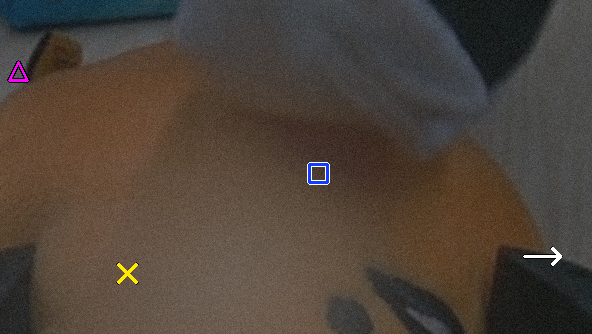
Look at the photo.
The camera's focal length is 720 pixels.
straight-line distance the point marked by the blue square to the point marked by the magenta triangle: 0.23 m
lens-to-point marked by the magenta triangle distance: 0.29 m
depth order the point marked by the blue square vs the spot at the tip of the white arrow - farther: The spot at the tip of the white arrow
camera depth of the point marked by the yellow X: 0.08 m
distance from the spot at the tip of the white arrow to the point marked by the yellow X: 0.17 m
